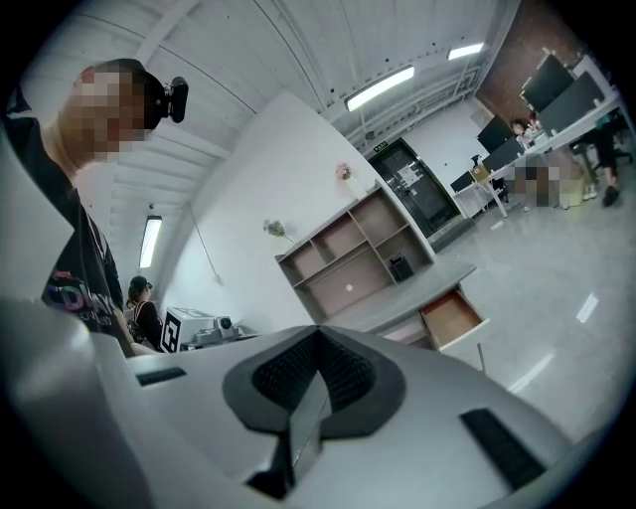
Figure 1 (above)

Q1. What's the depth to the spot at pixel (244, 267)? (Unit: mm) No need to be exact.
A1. Approx. 1316 mm

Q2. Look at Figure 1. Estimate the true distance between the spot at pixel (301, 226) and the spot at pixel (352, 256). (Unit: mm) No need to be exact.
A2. Approx. 428 mm

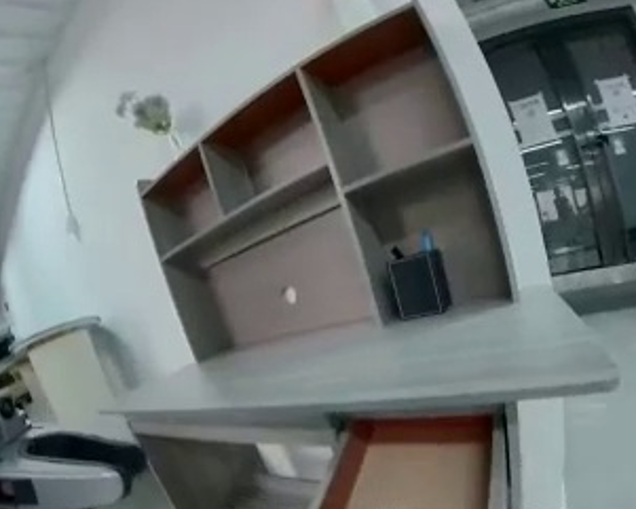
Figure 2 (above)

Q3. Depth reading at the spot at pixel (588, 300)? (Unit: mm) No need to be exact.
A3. Approx. 2032 mm

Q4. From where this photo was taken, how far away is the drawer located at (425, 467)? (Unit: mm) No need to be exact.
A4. Approx. 276 mm

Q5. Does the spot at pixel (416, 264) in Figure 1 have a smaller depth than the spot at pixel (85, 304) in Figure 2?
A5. Yes

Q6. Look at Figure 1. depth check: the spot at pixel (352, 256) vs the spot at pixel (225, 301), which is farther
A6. The spot at pixel (225, 301)

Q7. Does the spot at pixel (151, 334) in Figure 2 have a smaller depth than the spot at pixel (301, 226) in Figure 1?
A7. No

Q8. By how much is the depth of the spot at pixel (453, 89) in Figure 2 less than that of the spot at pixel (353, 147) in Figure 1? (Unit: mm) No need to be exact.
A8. 388 mm

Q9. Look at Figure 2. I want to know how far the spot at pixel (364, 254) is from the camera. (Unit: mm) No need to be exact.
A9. Approx. 610 mm

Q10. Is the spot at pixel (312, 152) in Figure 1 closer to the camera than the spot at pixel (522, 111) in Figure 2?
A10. Yes

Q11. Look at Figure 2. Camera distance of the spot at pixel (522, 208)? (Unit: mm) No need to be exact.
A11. Approx. 572 mm

